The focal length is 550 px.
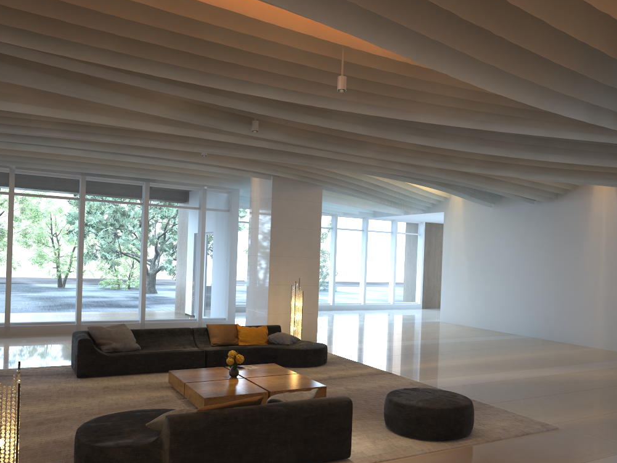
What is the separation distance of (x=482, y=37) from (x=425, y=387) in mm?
5062

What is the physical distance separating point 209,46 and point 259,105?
1324 millimetres

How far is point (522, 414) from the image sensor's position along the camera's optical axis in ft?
21.7

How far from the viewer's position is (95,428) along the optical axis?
4653 mm

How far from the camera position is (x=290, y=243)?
12.0m

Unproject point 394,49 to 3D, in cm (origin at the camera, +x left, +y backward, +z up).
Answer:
(-68, -440, 144)

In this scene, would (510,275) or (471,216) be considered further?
(471,216)

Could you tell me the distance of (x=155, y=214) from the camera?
43.7ft

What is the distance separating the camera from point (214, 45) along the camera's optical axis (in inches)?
205

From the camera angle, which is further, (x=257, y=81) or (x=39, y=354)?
(x=39, y=354)

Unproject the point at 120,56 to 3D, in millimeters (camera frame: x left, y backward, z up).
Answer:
(1691, -5086, 1572)

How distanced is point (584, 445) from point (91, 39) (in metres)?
6.14

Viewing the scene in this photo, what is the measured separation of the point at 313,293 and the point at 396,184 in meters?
3.87

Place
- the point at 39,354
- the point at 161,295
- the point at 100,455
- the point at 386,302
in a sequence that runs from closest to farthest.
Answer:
the point at 100,455, the point at 39,354, the point at 161,295, the point at 386,302

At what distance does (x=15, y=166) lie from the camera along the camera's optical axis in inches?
448

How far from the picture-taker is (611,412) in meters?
6.82

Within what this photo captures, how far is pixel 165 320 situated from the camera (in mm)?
13275

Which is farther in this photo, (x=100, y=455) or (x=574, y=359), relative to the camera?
(x=574, y=359)

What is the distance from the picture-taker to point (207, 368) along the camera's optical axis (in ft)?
25.3

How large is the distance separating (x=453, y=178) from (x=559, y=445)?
6.22 metres

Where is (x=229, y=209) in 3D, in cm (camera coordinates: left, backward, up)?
(202, -1414, 54)

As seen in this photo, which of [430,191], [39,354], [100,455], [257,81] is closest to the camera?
[100,455]

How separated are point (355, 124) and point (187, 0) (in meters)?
2.89
